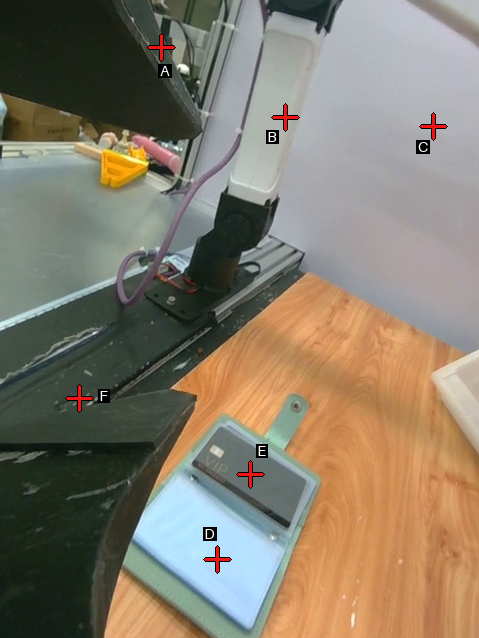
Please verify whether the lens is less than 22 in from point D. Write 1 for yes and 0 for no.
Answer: 1
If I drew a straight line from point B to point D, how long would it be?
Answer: Looks like 15.9 in.
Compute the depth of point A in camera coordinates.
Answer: Around 3.9 in.
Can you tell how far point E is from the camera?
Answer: 13.9 in.
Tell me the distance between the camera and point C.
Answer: Approximately 25.9 in.
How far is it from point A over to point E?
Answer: About 12.5 in apart.
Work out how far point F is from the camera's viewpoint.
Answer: About 14.6 in from the camera.
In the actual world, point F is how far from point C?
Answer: Around 25.7 in, point to point.
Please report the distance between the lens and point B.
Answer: The depth is 17.3 in.
